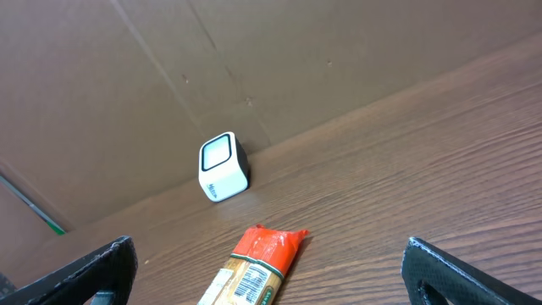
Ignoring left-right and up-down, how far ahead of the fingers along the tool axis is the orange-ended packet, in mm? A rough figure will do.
137 millimeters
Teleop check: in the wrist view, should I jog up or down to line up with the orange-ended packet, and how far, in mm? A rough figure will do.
Down: 179 millimeters
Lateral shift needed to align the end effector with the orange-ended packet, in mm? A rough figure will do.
Left: 23 millimeters
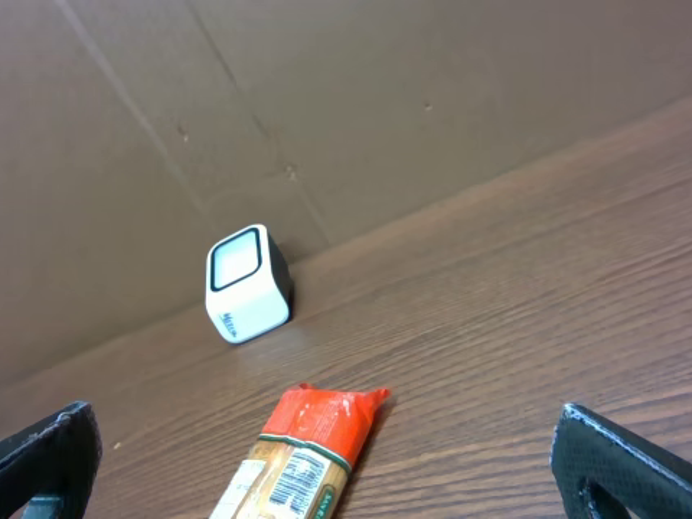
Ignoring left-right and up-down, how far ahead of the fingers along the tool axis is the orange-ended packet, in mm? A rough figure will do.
136 millimeters
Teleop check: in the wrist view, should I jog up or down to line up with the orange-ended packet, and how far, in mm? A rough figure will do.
Down: 180 millimeters
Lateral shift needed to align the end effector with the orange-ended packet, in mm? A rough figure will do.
Left: 23 millimeters
